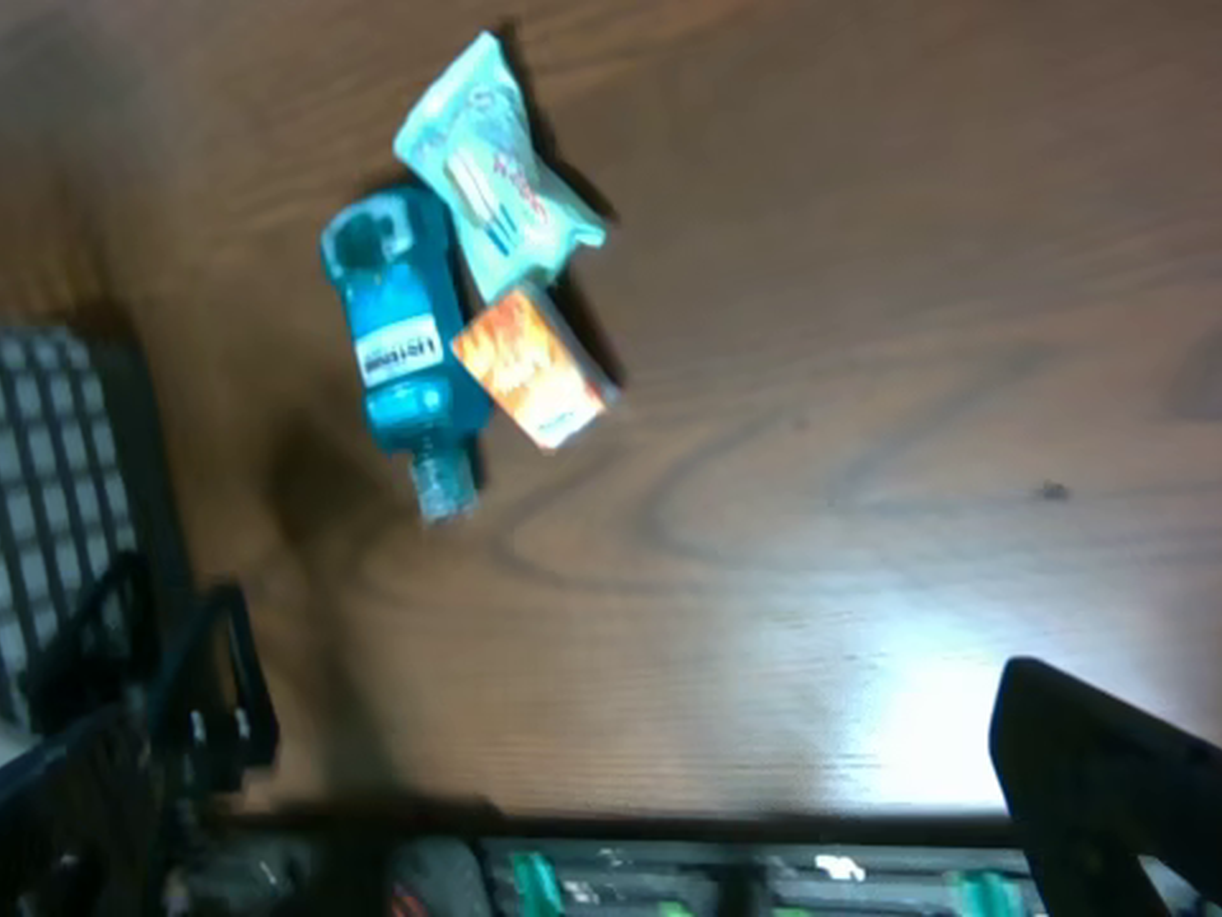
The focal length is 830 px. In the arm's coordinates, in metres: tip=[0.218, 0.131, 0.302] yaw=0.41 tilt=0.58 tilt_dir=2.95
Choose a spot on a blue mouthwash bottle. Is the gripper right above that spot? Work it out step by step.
Blue mouthwash bottle: at (388, 240)
Going straight down, the gripper lands at: (887, 467)
Offset right in the image ≈ -0.242 m
Offset up in the image ≈ 0.108 m
Image right, in the arm's axes = (cos(yaw), sin(yaw)) = (cos(0.41), sin(0.41)) = (0.917, 0.399)
Image up, in the arm's axes = (-sin(yaw), cos(yaw)) = (-0.399, 0.917)
Move = offset right × image right + offset up × image up = -0.242 × (0.917, 0.399) + 0.108 × (-0.399, 0.917) = (-0.265, 0.002) m
New position = tip + move = (0.218, 0.131) + (-0.265, 0.002) = (-0.047, 0.133) m
Length of the move = √((-0.265)² + 0.002²) = 0.265 m
Lined up (within 0.02 m)? 0.265 ≥ 0.02, so no
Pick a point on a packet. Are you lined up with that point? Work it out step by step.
Packet: at (523, 220)
Going straight down, the gripper lands at: (887, 467)
Offset right in the image ≈ -0.161 m
Offset up in the image ≈ 0.112 m
Image right, in the arm's axes = (cos(yaw), sin(yaw)) = (cos(0.41), sin(0.41)) = (0.917, 0.399)
Image up, in the arm's axes = (-sin(yaw), cos(yaw)) = (-0.399, 0.917)
Move = offset right × image right + offset up × image up = -0.161 × (0.917, 0.399) + 0.112 × (-0.399, 0.917) = (-0.192, 0.038) m
New position = tip + move = (0.218, 0.131) + (-0.192, 0.038) = (0.026, 0.169) m
Length of the move = √((-0.192)² + 0.038²) = 0.196 m
Lined up (within 0.02 m)? 0.196 ≥ 0.02, so no
